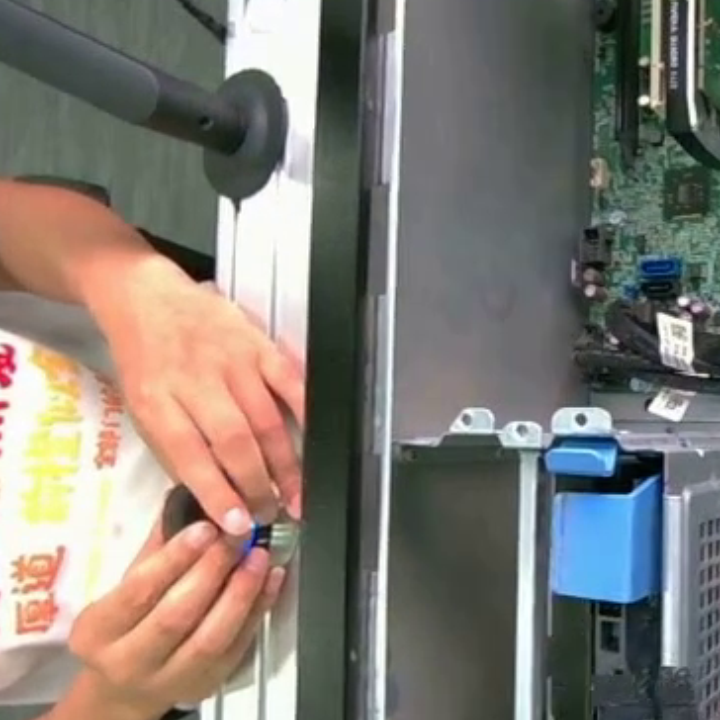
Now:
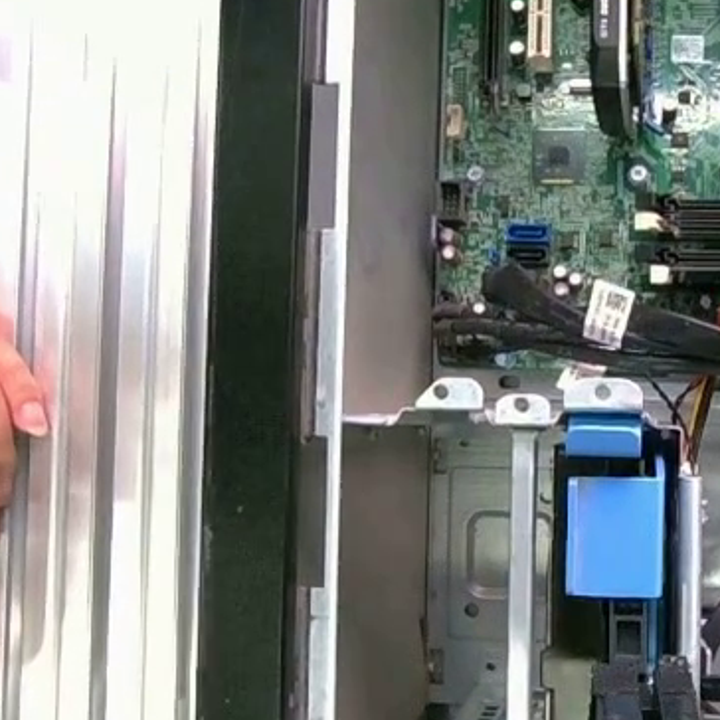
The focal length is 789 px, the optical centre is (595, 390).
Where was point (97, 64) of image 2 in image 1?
hidden
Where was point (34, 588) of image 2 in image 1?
hidden
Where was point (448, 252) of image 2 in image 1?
[589, 290]
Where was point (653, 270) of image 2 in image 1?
out of view
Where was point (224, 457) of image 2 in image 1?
[313, 469]
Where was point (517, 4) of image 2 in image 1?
[643, 61]
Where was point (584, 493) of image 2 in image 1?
[567, 507]
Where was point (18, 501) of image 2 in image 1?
hidden
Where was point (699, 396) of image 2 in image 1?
out of view
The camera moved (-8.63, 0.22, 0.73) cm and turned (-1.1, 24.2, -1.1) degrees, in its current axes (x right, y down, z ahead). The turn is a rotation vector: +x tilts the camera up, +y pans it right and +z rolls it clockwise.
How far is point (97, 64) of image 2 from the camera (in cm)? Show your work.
Same point in image 1: hidden, so can't triangulate
Depth by eye ≈ 35.2 cm
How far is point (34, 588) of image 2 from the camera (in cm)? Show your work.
Same point in image 1: hidden, so can't triangulate
Depth by eye ≈ 34.5 cm
